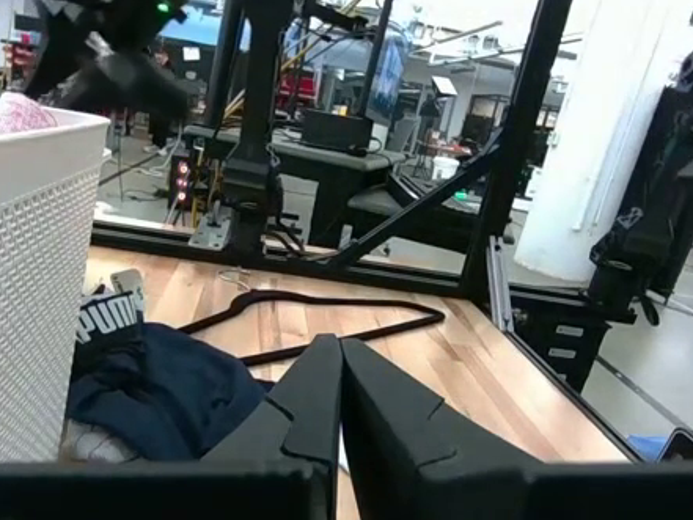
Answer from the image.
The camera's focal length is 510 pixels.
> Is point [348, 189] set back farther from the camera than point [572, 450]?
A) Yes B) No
A)
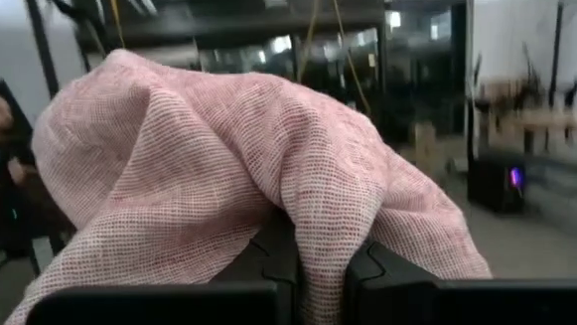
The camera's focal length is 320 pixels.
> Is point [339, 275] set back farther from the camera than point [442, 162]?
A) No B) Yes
A)
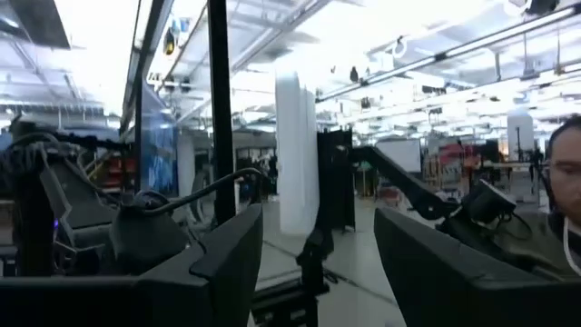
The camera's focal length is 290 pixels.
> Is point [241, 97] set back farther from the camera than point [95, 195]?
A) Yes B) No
A)
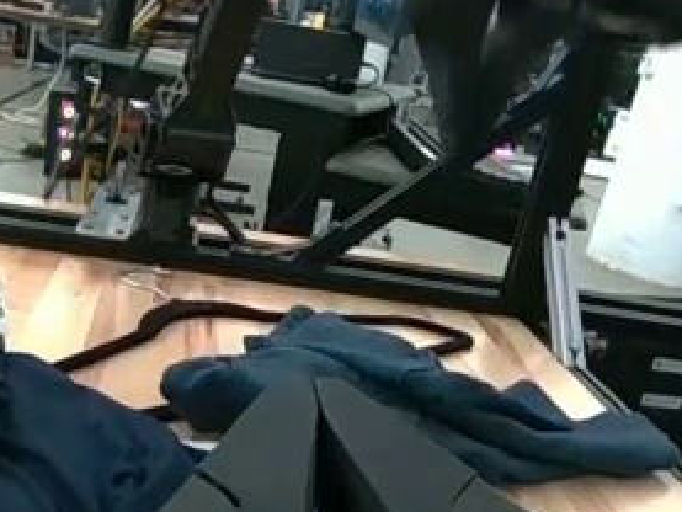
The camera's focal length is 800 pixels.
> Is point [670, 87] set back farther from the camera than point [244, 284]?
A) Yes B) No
A)
